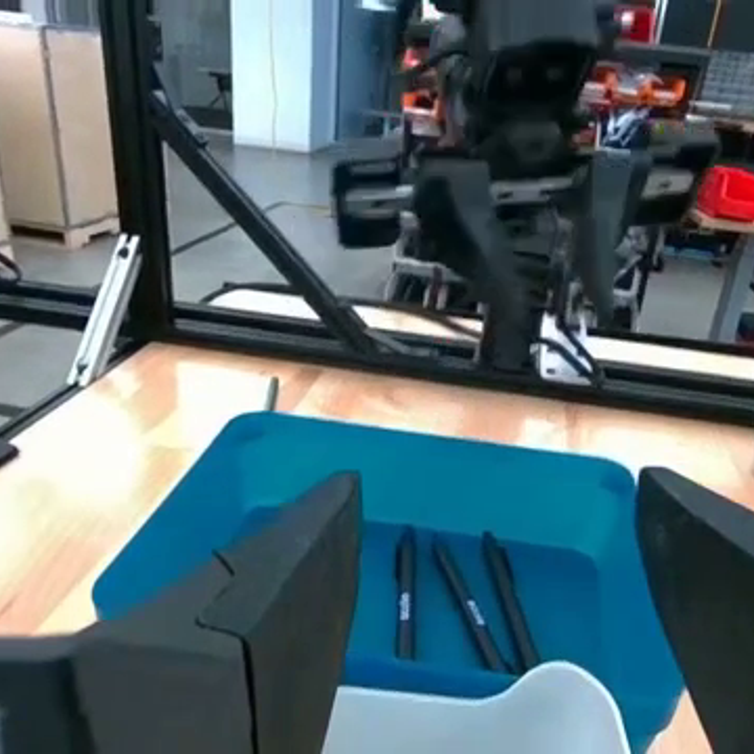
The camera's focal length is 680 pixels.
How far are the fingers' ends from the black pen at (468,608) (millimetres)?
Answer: Estimated at 288mm.
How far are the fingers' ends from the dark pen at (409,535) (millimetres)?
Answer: Estimated at 332mm.
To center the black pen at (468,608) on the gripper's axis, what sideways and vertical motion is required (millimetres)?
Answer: You'd move 9mm to the right and 195mm down.
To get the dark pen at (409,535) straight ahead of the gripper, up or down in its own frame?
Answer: Shift down.
